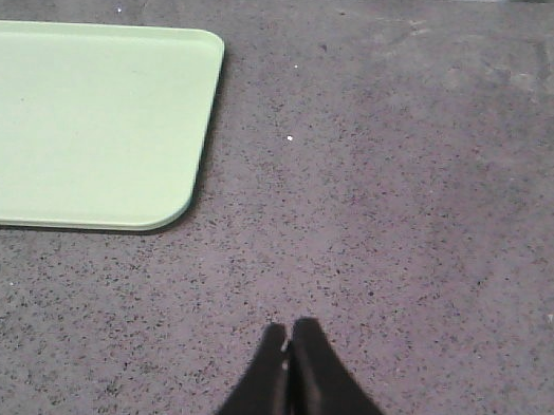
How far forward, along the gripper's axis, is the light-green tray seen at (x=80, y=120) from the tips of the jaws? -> approx. 35.2 centimetres
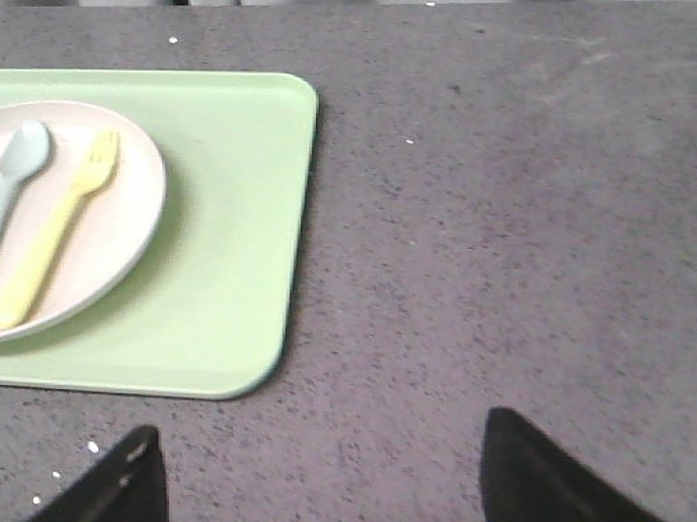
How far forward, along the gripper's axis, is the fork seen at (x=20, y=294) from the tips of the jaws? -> approx. 28.0 centimetres
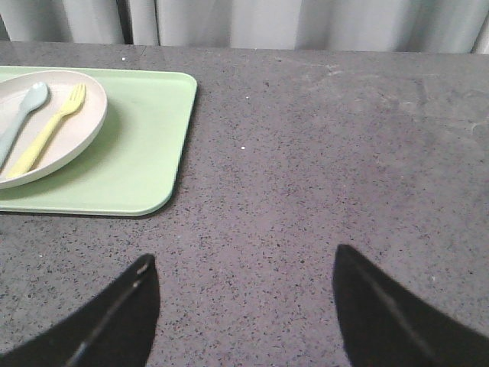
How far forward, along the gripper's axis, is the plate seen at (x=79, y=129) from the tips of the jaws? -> approx. 36.2 centimetres
